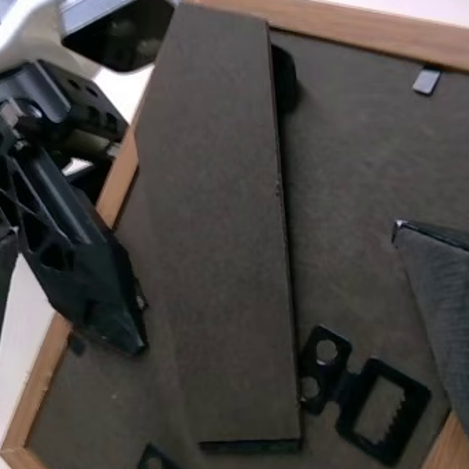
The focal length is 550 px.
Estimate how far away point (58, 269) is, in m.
0.154
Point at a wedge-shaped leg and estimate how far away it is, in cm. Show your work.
Location: (220, 231)
Endpoints: (186, 7), (222, 440)
Apparent size = sqrt((222 - 186)^2 + (440 - 7)^2) = 434 px
Actual size ≈ 10.6 cm
Distance = focal length * actual size / apparent size = 550 * 10.6 / 434 = 13.4 cm
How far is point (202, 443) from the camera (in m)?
0.128
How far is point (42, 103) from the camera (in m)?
0.172
